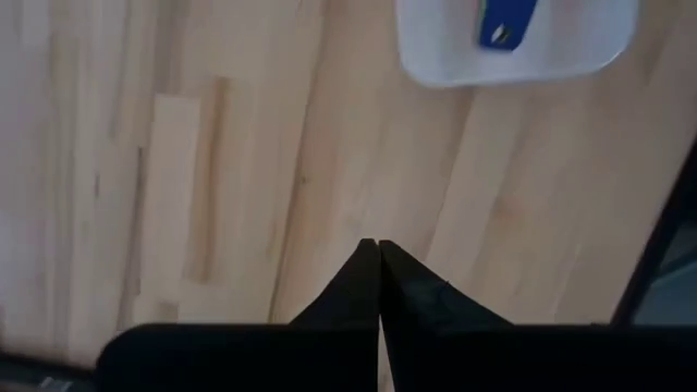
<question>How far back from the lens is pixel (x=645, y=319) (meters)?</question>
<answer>0.349 meters</answer>
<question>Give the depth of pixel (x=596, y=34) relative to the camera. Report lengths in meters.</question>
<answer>0.286 meters</answer>
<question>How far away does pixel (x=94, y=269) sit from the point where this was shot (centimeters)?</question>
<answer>35.1 centimeters</answer>
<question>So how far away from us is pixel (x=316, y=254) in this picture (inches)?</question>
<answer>13.4 inches</answer>
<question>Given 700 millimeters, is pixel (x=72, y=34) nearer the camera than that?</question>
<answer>yes</answer>
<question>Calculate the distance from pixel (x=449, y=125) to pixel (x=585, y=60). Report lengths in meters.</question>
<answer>0.123 meters</answer>
